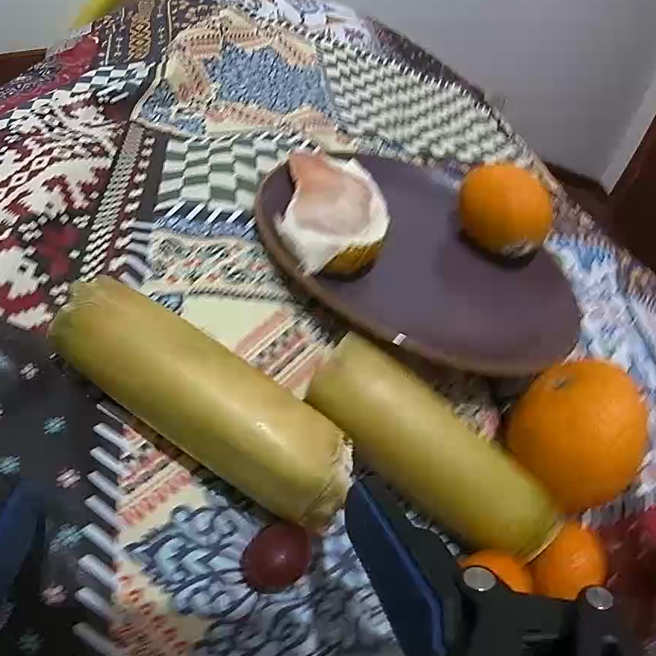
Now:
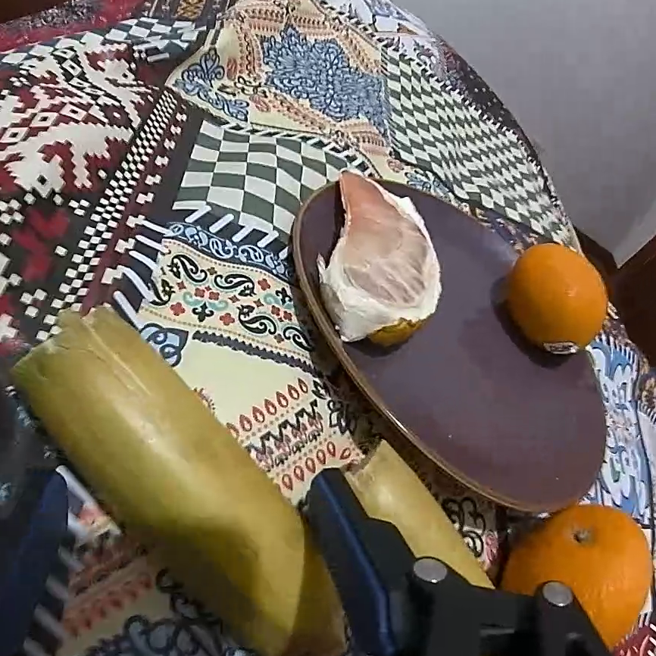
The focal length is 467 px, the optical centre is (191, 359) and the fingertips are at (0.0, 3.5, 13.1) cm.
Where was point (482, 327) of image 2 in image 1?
[442, 249]
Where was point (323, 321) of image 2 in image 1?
[289, 263]
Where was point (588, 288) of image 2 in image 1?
[531, 194]
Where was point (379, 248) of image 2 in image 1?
[327, 200]
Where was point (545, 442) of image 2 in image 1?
[517, 320]
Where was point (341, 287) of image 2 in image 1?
[296, 234]
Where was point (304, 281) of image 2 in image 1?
[268, 237]
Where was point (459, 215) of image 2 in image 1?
[408, 166]
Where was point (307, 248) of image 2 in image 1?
[267, 213]
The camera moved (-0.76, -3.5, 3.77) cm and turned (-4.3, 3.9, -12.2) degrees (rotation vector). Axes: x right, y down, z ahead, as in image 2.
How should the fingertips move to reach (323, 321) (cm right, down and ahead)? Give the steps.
Match in image 1: (289, 263)
Lens distortion: small
Corrected for the turn = (289, 263) rotated by (4.3, -3.9, 12.2) degrees = (280, 247)
Shift in y = 247 - 321 = -74 px
Pixels from centre = 247 - 359 = -112 px
Depth = (focal length * move down - pixels from centre * move ahead) / shift = (467 * (-3.5) - (-112) * 3.77) / (-74) = (-1634.5 - (-422.24)) / (-74) = -1212.26 / (-74) = 16.4 cm
Right of the camera ≈ 4.8 cm
Down from the camera ≈ -1.4 cm
Offset = (right, down, depth) - fingertips = (4.8, -1.4, 16.4) - (0.0, 3.5, 13.1) = (4.8, -4.9, 3.3) cm
Would closing now pinch that exact spot? no
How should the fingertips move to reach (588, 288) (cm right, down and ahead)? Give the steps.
Match in image 1: (531, 194)
Lens distortion: too large to triangulate
Estimated depth ≈ 17.7 cm
Right of the camera ≈ 20.9 cm
Down from the camera ≈ -3.7 cm
Offset = (right, down, depth) - fingertips = (20.9, -3.7, 17.7) - (0.0, 3.5, 13.1) = (20.9, -7.2, 4.6) cm
Would closing now pinch that exact spot? no
